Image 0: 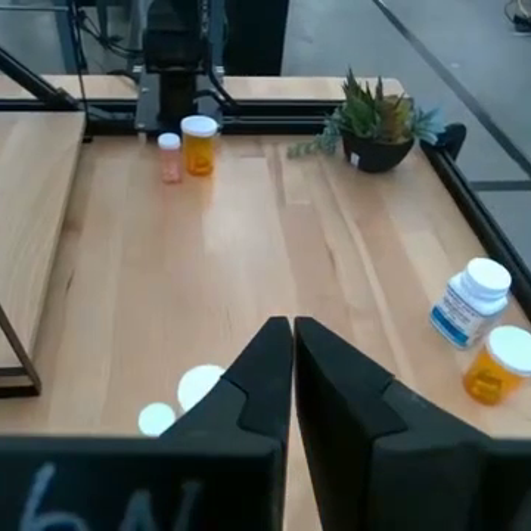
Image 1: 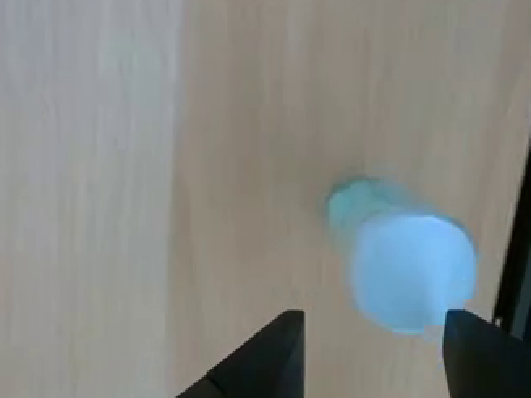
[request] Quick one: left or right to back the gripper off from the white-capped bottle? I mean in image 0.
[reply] Left.
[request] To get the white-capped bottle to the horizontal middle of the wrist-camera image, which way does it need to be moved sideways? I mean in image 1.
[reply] Left.
